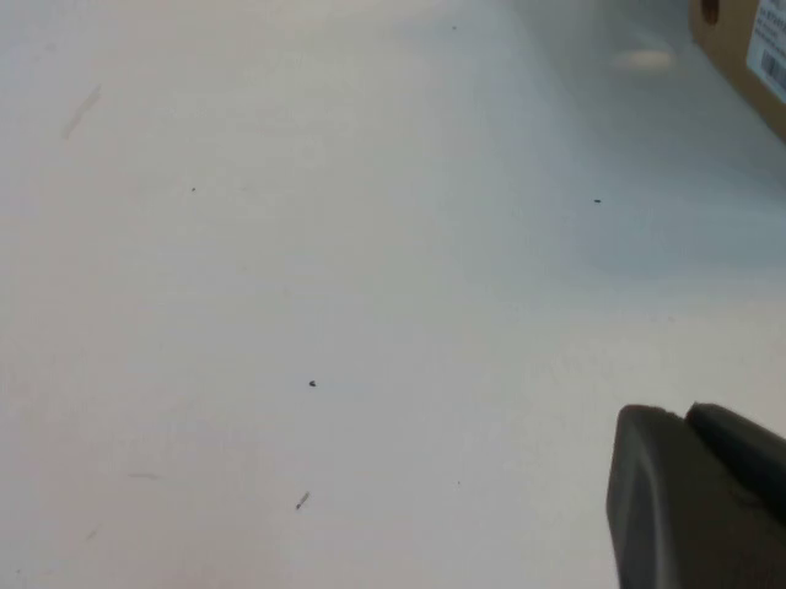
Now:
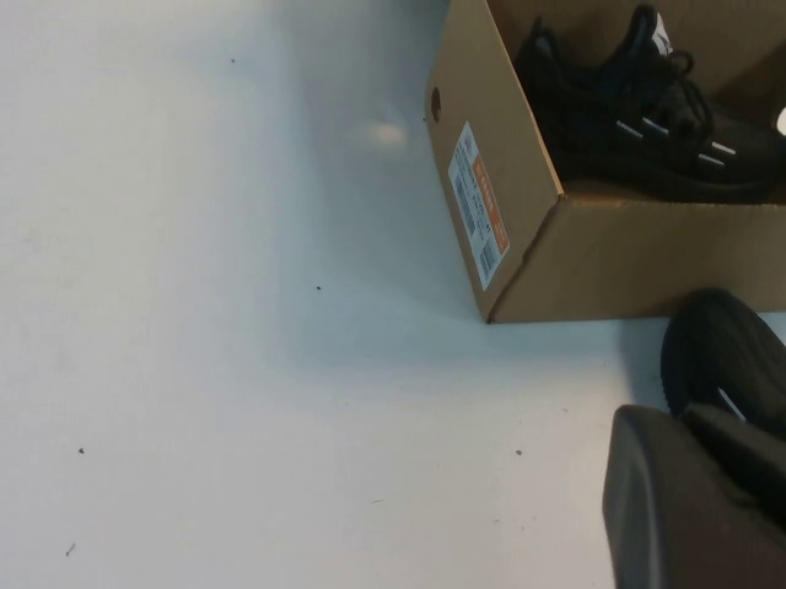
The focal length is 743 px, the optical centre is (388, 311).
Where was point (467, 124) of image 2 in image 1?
out of view
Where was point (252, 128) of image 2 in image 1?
[482, 75]
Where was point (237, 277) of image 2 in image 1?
[486, 201]
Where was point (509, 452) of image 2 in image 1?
out of view
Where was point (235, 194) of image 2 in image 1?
[471, 130]
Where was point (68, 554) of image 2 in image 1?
[300, 507]
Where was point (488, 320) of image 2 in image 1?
out of view
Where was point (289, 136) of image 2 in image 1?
[526, 76]
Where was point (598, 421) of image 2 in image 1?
out of view
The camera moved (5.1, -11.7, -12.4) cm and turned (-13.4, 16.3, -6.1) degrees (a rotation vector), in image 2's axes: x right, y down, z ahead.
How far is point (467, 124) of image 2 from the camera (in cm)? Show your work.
In image 1: out of view, so can't triangulate
Depth by eye ≈ 49.4 cm
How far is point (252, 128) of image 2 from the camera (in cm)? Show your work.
In image 1: (482, 75)
Lens distortion: small
With the camera's turn undone = (482, 75) rotated by (13.4, -16.3, 6.1) degrees = (305, -135)
Parallax in y = -135 − 128 = -263 px
Pixels from centre = -135 − 311 = -446 px
Depth = (focal length × move down − pixels from centre × move ahead) ÷ parallax = (743 × (-11.7) − (-446) × (-12.4)) ÷ (-263) = (-8693.1 − 5530.4) ÷ (-263) = -14223.5 ÷ (-263) = 54.1 cm
